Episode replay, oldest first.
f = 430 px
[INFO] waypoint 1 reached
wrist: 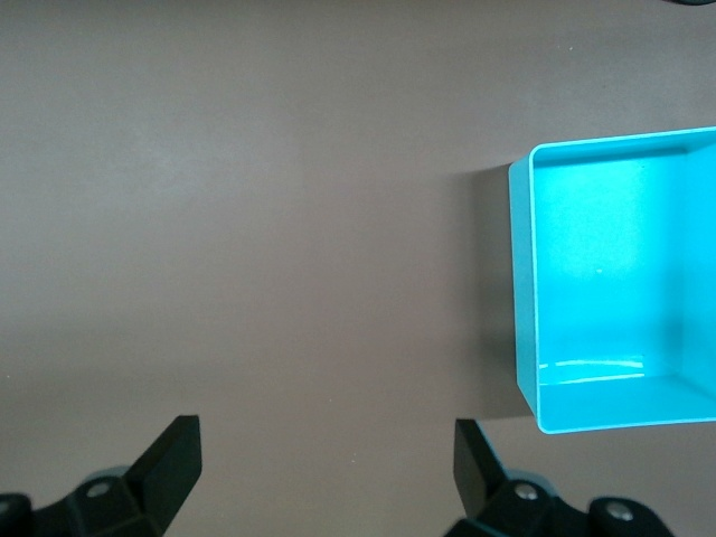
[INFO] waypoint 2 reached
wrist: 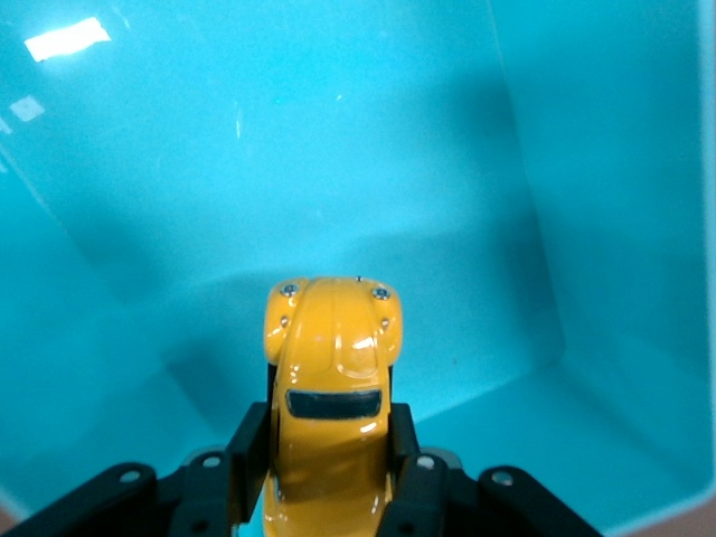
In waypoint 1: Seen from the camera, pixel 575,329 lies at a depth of 57 centimetres.
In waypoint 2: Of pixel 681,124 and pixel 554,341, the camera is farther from pixel 554,341.
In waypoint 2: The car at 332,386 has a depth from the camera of 14 centimetres.
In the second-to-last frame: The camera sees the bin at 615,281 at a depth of 56 centimetres.
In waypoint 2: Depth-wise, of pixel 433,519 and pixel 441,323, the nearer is pixel 433,519.
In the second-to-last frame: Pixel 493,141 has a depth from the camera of 54 centimetres.
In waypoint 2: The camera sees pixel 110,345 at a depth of 20 centimetres.
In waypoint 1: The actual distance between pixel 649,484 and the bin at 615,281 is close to 30 centimetres.
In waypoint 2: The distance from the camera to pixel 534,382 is 27 centimetres.
